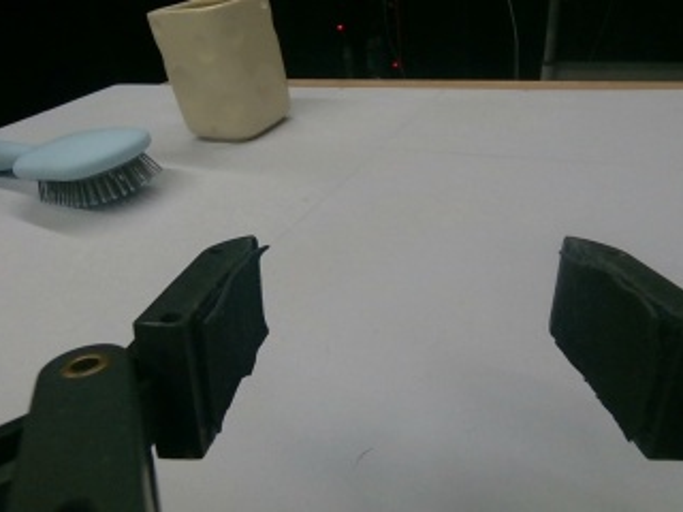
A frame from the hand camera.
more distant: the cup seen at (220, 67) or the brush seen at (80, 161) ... the cup
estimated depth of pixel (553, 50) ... 56.8 in
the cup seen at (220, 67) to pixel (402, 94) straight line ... 7.1 in
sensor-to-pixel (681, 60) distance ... 51.9 in
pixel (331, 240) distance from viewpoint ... 10.2 in
